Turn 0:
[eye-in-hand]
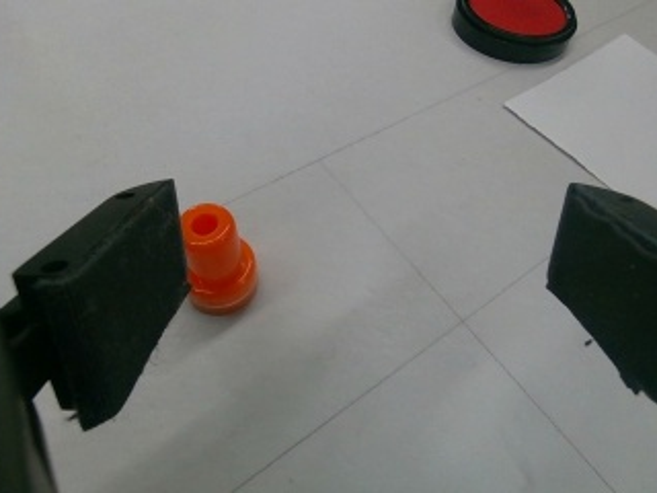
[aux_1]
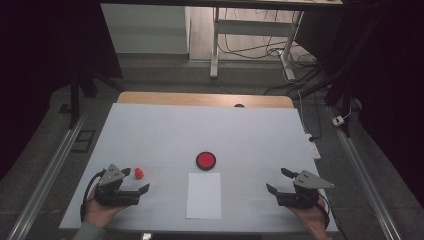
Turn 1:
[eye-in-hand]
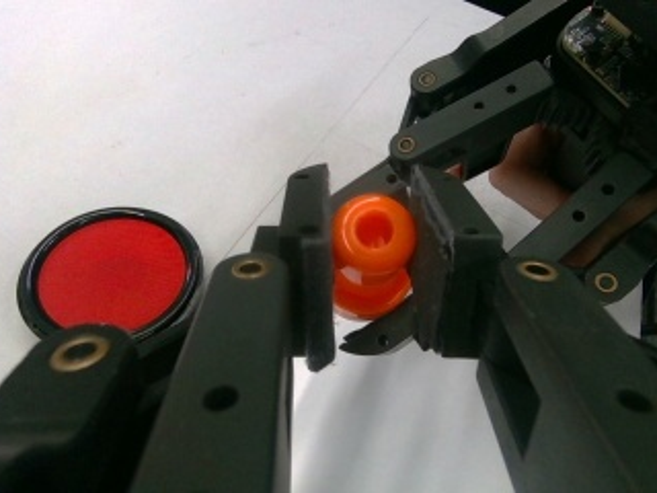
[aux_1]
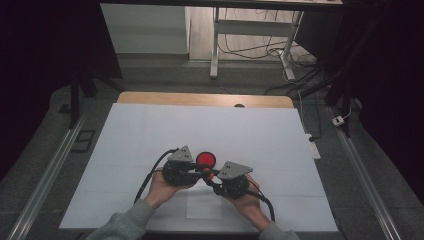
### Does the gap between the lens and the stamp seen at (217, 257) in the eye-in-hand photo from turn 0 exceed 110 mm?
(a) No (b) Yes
b

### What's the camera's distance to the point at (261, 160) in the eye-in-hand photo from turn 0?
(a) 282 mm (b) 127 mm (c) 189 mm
c

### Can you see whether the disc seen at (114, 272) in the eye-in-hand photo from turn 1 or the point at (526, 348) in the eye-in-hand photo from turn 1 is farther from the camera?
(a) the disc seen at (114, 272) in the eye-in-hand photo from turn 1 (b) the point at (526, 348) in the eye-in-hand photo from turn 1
a

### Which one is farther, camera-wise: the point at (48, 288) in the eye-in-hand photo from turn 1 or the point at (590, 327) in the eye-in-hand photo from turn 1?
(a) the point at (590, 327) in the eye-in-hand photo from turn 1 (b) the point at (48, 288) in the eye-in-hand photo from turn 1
b

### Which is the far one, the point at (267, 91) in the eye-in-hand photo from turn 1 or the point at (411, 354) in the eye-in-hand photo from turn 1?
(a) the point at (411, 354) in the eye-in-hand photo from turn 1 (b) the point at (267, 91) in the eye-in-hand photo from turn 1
b

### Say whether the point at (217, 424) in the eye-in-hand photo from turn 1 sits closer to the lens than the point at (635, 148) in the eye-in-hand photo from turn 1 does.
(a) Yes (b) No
a

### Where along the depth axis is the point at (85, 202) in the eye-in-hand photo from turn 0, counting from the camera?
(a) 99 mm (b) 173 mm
b

